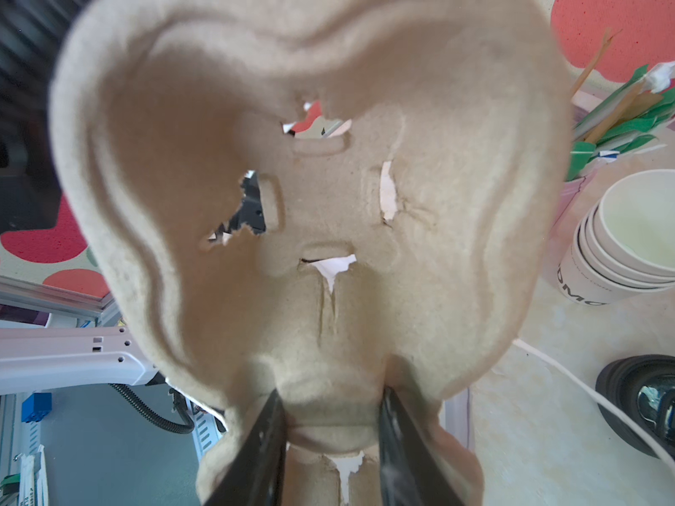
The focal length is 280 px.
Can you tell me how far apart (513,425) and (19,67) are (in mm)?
494

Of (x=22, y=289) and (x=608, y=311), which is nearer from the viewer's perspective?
(x=608, y=311)

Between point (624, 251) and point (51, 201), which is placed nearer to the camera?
point (51, 201)

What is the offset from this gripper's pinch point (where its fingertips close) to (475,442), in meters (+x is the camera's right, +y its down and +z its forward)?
(0.169, 0.167, 0.260)

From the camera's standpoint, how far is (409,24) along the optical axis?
0.156 ft

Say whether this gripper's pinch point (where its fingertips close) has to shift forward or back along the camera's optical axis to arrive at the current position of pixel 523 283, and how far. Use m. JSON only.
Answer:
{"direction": "back", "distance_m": 0.027}

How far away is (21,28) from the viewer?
0.107 meters

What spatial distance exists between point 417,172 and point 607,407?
0.390 meters

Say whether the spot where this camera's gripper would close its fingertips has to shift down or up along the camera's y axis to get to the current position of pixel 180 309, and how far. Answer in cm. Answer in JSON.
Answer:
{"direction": "up", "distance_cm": 3.2}

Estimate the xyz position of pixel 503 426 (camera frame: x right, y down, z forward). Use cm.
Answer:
(19.8, 19.4, 35.3)

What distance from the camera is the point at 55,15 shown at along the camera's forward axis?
0.106 meters

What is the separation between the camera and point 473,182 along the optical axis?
6.5cm

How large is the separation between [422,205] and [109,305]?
81.1 centimetres

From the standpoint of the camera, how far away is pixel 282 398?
0.088 meters

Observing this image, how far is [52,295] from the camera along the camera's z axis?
0.591 m

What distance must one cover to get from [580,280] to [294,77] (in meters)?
0.387

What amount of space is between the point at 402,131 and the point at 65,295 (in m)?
0.817

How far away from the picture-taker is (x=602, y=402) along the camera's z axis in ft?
1.046

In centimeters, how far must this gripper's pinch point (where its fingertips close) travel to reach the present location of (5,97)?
18.0

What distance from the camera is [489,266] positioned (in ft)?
0.227

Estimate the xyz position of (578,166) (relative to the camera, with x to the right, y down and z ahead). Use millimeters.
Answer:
(200, -67, 238)

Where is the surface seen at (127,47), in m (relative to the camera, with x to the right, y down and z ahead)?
(-0.036, -0.033, 0.047)

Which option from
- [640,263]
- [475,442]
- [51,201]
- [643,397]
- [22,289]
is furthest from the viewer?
[22,289]

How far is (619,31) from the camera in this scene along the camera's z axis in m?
0.415

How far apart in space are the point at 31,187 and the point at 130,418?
0.555m

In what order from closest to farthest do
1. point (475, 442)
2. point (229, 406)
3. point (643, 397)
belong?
1. point (229, 406)
2. point (643, 397)
3. point (475, 442)

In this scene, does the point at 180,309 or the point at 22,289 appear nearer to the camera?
the point at 180,309
